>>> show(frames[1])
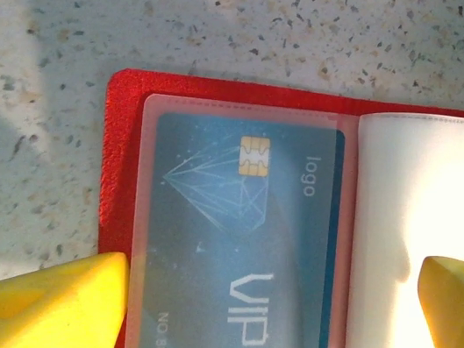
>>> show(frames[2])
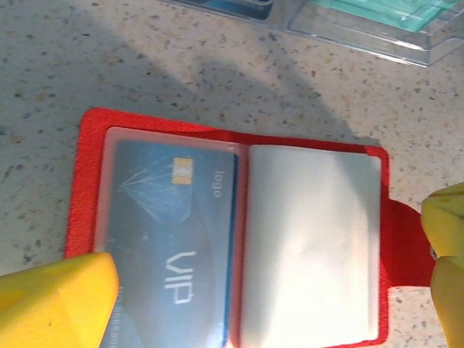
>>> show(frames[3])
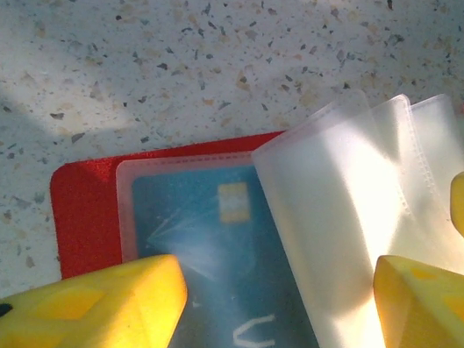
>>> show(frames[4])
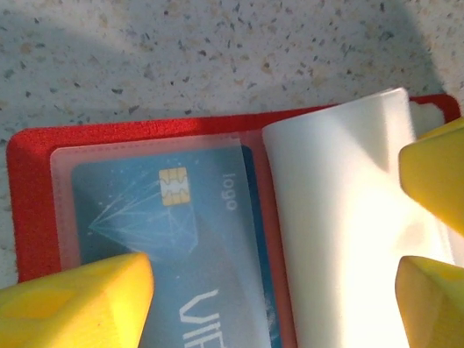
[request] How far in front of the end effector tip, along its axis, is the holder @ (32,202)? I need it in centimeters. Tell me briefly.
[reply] About 1.4 centimetres.
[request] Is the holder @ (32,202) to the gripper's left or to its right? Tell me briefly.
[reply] Going by the photo, left.
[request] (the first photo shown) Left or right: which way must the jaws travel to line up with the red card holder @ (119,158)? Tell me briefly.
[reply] Left, I think.
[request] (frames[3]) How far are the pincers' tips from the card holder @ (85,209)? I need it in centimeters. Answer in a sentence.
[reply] Distance is 5.3 centimetres.
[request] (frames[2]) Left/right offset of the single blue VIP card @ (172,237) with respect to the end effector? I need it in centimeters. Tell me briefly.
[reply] 4.3 centimetres to the left, approximately.
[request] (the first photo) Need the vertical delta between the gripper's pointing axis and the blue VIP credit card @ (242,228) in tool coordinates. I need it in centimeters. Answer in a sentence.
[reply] Offset is 0.7 centimetres up.
